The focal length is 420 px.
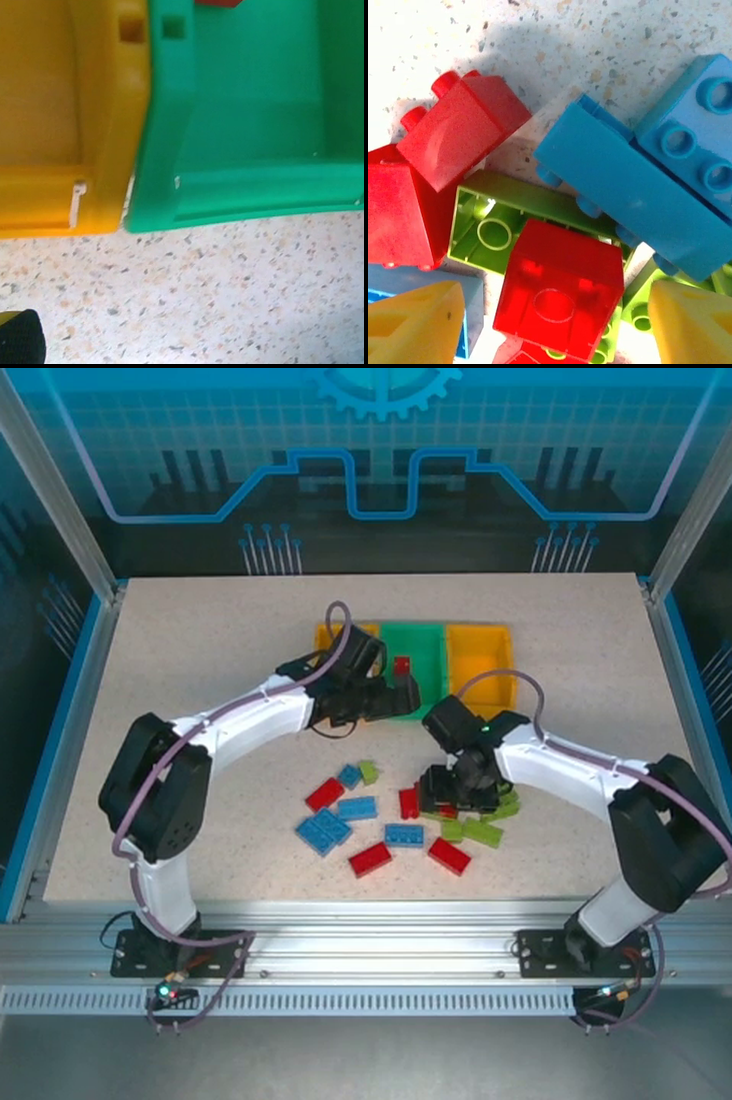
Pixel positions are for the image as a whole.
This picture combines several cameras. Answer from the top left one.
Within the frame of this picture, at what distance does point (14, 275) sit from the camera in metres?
0.172

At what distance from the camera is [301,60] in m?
0.208

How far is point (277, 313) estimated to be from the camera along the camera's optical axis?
20.6 centimetres

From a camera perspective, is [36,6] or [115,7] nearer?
[115,7]

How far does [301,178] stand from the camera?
0.160 meters

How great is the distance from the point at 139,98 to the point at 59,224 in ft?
0.195

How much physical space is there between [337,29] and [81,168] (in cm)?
14.2

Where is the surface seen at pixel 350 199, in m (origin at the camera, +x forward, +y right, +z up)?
(0.179, 0.075, -0.008)

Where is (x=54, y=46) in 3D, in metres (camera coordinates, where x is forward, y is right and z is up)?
(0.174, -0.050, 0.054)

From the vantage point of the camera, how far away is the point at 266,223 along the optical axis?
0.205 meters

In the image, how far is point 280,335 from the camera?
0.207m

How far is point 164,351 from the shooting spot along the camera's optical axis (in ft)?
0.621

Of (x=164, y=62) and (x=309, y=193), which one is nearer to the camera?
(x=164, y=62)

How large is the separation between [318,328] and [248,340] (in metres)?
0.041

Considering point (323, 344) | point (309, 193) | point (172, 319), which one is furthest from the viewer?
point (323, 344)

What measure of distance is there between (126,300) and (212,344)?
0.154 ft

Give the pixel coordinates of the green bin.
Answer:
(258, 193)

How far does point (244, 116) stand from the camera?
0.197 metres
